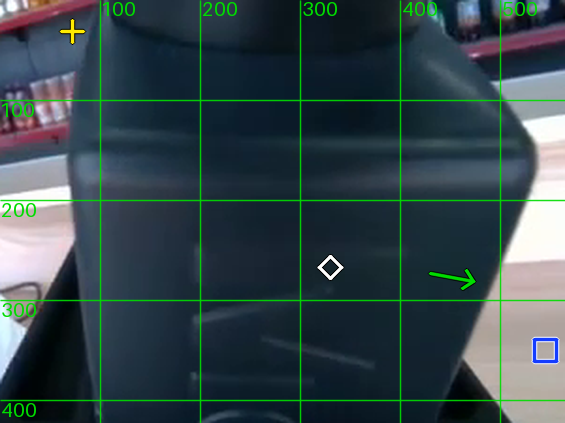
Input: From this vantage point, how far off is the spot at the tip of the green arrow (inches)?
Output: 2.3 in.
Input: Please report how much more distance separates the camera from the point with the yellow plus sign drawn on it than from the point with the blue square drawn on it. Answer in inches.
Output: 72.9 in.
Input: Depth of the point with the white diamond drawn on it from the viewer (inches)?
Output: 2.2 in.
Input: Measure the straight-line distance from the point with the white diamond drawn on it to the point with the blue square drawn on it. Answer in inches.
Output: 17.9 in.
